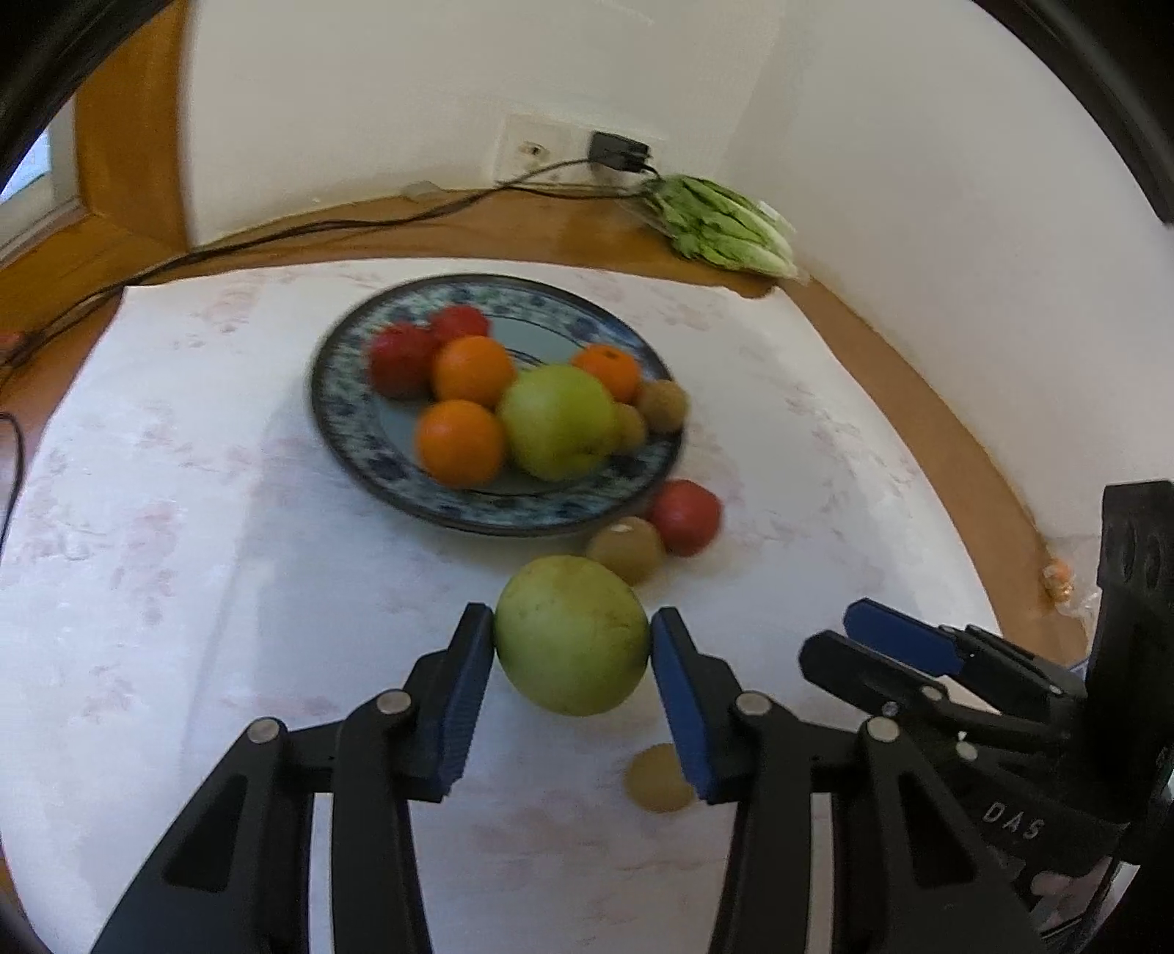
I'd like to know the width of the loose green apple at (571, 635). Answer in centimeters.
About 4.0cm, judging by the image.
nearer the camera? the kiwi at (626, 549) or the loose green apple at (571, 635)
The loose green apple is closest.
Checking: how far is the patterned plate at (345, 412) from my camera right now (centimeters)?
Roughly 17.0cm.
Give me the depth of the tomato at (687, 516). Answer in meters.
I'd estimate 0.169m.
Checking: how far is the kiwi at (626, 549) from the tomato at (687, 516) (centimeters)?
Straight line: 3.0cm.
